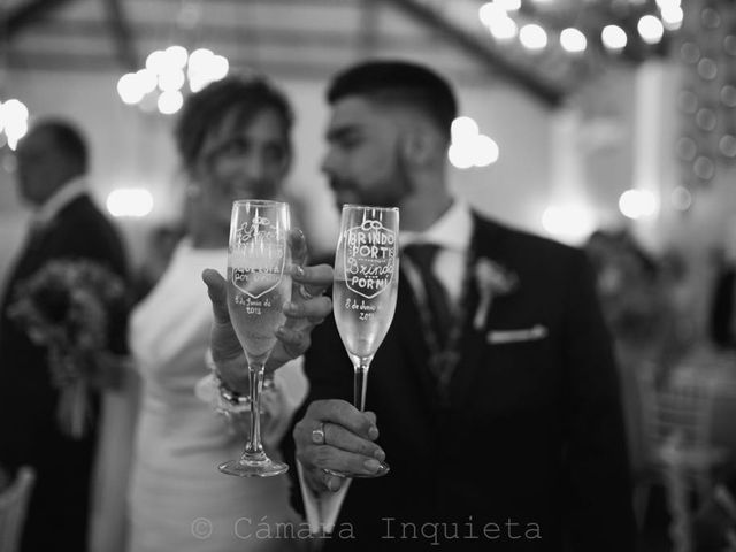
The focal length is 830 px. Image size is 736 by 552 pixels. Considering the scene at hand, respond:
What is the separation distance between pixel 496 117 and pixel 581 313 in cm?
1261

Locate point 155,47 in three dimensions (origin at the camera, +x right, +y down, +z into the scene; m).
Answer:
(-3.28, -3.53, 12.77)

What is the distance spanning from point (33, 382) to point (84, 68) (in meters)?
11.3

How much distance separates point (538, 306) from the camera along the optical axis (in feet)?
5.81

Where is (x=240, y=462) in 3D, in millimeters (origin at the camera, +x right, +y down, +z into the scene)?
(-160, 236, 1042)

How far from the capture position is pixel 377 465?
1.00 m

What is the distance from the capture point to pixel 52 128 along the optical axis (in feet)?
11.3

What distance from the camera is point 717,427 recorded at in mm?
4492

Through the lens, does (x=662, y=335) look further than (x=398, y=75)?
Yes

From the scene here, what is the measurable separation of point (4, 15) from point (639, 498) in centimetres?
1126

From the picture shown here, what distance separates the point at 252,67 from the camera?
12.9 meters

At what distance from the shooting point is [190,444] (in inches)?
71.7

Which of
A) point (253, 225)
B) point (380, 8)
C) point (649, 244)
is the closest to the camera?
point (253, 225)

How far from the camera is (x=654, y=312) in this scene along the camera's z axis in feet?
12.2

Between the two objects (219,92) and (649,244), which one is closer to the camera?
(219,92)

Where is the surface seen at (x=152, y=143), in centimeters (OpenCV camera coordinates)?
(-358, -221, 1371)

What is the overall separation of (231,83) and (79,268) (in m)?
1.13

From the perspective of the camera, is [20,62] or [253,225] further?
[20,62]

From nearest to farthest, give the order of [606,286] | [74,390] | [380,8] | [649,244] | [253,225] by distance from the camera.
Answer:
1. [253,225]
2. [74,390]
3. [606,286]
4. [649,244]
5. [380,8]

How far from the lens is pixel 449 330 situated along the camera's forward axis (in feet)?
5.49

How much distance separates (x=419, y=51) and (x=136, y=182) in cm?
507

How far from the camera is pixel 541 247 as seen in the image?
6.16ft

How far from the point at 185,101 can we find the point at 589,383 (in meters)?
1.12
